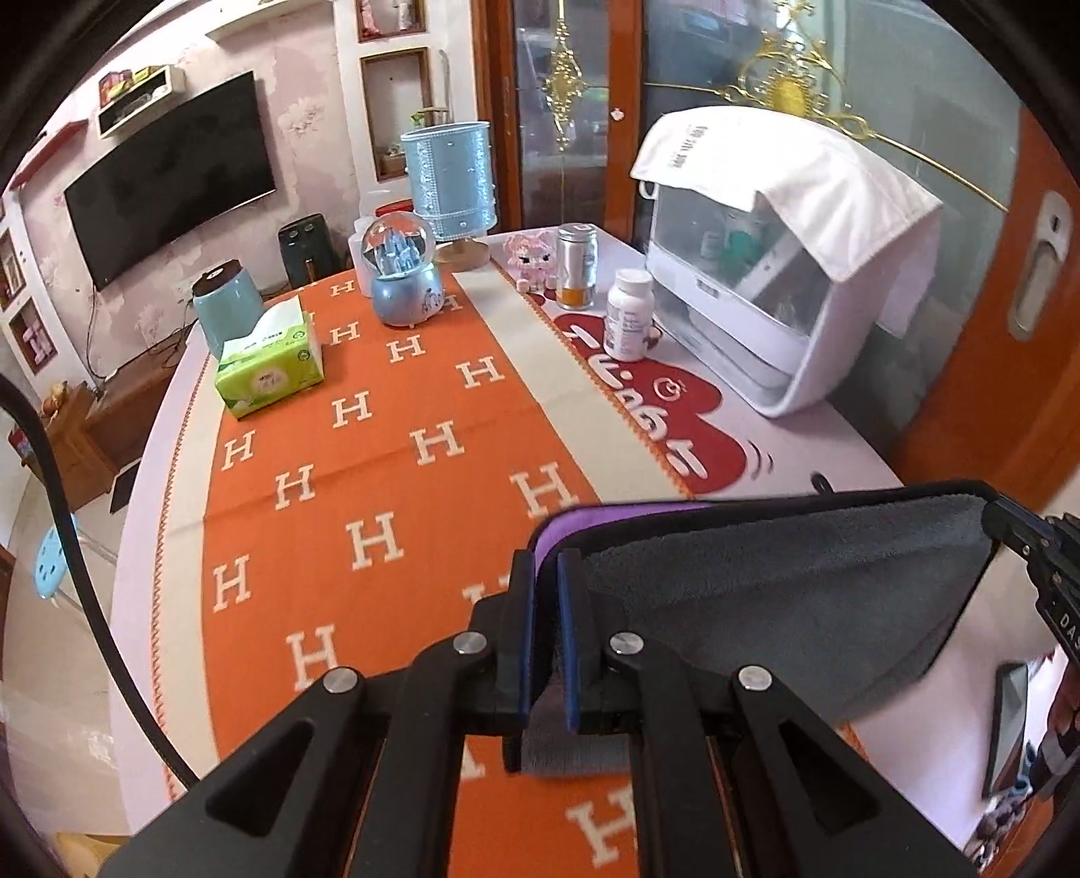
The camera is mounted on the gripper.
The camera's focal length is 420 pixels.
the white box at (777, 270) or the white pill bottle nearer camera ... the white box
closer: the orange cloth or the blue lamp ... the orange cloth
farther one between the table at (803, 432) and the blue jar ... the blue jar
